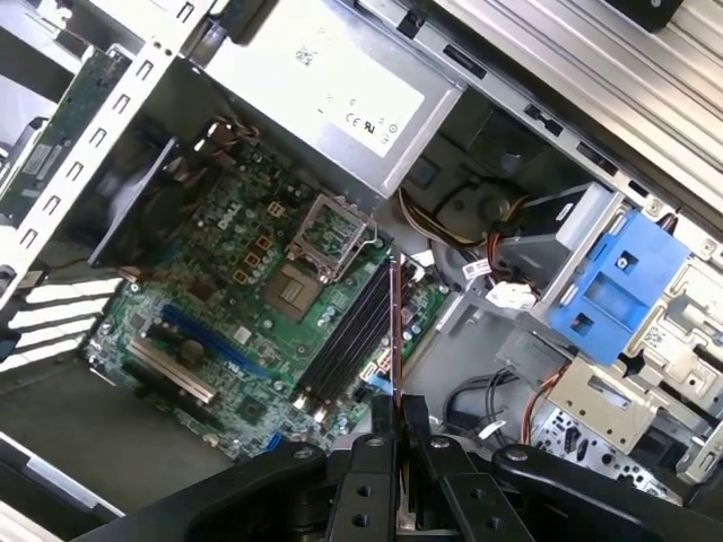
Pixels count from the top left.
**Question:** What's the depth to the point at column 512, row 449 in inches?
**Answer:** Roughly 4.4 inches.

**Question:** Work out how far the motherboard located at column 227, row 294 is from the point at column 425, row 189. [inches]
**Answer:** Roughly 8.0 inches.

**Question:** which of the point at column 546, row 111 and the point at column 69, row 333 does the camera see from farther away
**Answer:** The point at column 69, row 333.

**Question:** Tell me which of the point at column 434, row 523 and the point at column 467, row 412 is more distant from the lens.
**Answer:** The point at column 467, row 412.

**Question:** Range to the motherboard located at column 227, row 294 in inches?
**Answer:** Roughly 15.7 inches.

